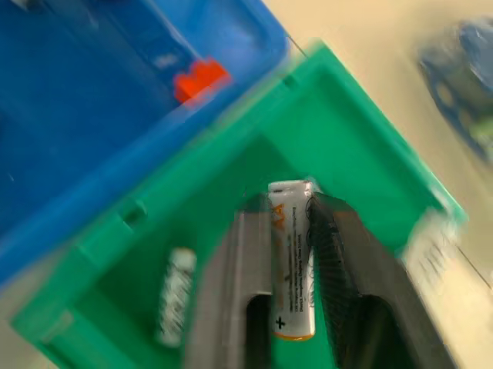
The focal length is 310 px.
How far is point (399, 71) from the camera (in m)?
0.30
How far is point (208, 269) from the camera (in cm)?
6.4
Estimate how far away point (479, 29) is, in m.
0.26
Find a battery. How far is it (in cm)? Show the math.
Pixel: (290, 196)
Edges: (291, 181), (292, 340)
Apparent size = √((292 − 291)² + (340 − 181)²) = 159 px
Physical size ≈ 4.8 cm
Depth = focal length × physical size / apparent size = 310 × 4.8 / 159 = 9.4 cm
